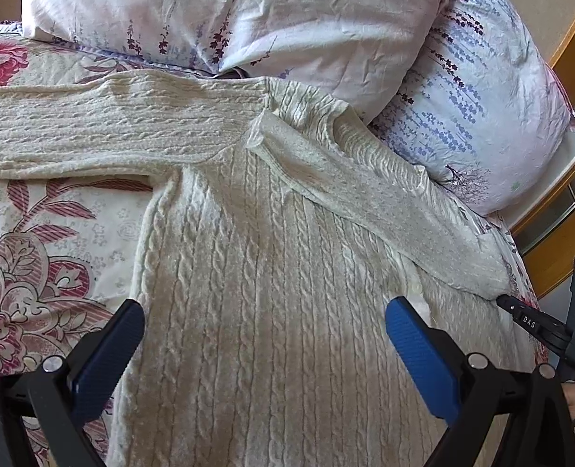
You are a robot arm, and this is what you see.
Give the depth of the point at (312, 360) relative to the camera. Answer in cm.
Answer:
approx. 15.2 centimeters
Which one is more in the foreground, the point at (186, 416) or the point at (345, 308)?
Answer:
the point at (186, 416)
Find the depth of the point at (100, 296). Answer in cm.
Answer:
approx. 11.9 centimeters
